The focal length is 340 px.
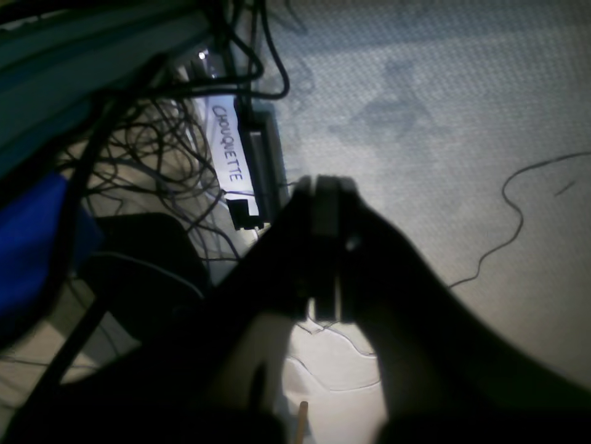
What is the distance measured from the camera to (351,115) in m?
0.514

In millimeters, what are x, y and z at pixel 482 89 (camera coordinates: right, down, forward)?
(280, -197, 476)

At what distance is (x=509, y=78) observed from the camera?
464 mm

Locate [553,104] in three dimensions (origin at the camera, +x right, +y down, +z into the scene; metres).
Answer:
(0.396, -0.181, 0.477)

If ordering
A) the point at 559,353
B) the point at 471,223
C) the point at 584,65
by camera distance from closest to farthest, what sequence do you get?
the point at 584,65
the point at 471,223
the point at 559,353

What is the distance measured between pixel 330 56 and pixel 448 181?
286mm

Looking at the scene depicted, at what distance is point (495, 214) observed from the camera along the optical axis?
0.594 m

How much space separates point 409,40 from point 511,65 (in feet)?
0.510

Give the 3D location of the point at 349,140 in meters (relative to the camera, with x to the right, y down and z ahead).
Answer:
(0.088, -0.131, 0.536)

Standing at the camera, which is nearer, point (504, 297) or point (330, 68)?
point (330, 68)

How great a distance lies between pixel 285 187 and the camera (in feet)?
1.922

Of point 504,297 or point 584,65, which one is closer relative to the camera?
point 584,65

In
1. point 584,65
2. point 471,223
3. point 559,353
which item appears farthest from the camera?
point 559,353

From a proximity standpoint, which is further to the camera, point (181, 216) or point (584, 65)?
point (181, 216)

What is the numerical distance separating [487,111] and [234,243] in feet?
1.607

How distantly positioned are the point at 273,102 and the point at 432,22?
0.246 meters

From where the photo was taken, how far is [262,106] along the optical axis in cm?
51.6

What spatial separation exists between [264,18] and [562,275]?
2.492 feet

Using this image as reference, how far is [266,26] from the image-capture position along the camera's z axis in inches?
18.00

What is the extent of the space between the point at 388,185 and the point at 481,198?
174 millimetres

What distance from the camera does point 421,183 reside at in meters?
0.569

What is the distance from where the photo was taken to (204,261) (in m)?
0.683

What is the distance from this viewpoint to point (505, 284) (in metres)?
0.693
